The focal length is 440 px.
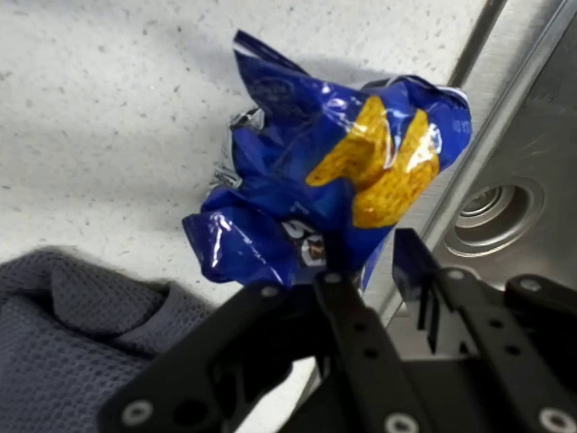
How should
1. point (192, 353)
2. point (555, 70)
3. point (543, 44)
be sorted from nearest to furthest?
point (192, 353), point (543, 44), point (555, 70)

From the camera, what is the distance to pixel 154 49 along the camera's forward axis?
0.169 metres

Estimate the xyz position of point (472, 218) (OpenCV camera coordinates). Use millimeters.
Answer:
(205, 2, 492)

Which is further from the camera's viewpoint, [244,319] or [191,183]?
[191,183]

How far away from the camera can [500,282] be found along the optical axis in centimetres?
52.0

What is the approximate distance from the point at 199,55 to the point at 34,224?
0.387 ft

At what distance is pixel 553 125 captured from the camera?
384 millimetres

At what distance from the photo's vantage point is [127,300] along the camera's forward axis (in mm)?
231

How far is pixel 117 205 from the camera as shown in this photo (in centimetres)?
21.6

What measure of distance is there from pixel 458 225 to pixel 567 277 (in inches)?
6.01

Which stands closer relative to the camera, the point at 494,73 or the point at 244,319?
the point at 244,319

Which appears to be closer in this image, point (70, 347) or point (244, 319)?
point (244, 319)

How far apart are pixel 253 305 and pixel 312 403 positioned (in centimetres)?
3.4

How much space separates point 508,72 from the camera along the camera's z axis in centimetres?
20.6

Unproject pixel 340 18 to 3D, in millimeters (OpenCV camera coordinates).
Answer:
(21, -78, 174)

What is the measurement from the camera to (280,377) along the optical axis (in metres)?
0.122

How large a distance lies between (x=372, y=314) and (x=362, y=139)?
46mm

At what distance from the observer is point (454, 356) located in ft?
0.350

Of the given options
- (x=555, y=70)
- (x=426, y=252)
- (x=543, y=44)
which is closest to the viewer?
(x=426, y=252)

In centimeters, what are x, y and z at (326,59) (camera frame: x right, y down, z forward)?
(1.6, -6.6, 18.5)

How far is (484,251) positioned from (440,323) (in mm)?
415

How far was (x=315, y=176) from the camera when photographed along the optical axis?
0.417ft

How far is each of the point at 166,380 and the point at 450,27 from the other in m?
0.175
